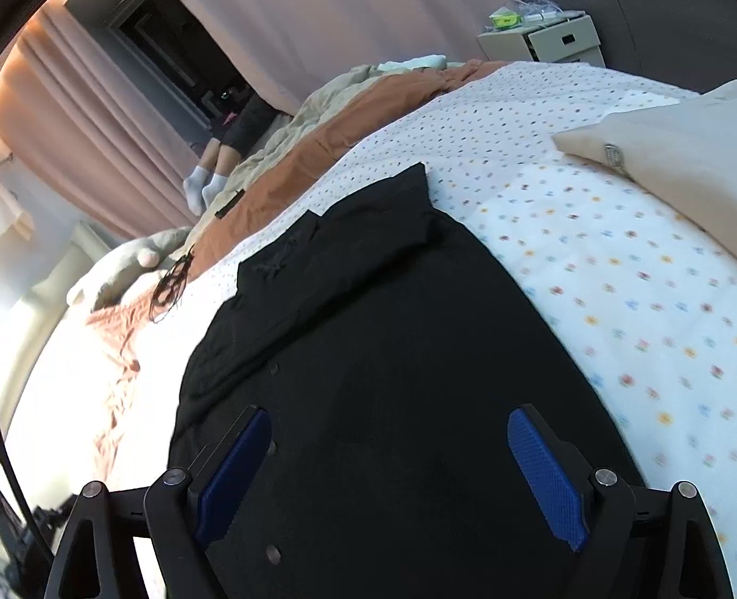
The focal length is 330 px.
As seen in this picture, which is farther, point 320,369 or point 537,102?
point 537,102

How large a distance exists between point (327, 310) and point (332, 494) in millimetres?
203

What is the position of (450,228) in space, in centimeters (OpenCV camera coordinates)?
(8.1, -7.1, 31.4)

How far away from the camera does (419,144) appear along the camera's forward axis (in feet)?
1.761

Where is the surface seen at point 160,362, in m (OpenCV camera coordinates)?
(-0.576, 0.163, 0.754)

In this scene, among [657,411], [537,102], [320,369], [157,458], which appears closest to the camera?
[657,411]

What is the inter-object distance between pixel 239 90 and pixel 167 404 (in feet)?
5.624

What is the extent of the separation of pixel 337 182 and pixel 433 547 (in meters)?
0.634

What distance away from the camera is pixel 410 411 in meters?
0.216

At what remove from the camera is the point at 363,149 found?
657 mm

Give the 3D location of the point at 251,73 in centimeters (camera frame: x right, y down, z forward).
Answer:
(-53.1, -101.0, 113.2)

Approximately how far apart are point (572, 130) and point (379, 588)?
1.405 feet

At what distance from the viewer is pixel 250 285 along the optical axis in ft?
1.824

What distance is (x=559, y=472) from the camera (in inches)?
2.50

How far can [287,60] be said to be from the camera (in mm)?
1180

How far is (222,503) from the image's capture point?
66mm

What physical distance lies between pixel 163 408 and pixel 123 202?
1449 mm

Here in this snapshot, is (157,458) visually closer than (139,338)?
Yes

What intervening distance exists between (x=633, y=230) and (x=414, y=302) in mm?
203

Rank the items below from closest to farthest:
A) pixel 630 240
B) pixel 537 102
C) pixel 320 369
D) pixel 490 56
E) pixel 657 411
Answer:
pixel 657 411 → pixel 630 240 → pixel 320 369 → pixel 537 102 → pixel 490 56

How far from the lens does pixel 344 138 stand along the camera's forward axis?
690 millimetres

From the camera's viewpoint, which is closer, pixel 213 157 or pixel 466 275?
pixel 466 275

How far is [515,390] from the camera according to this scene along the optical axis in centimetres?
18.4
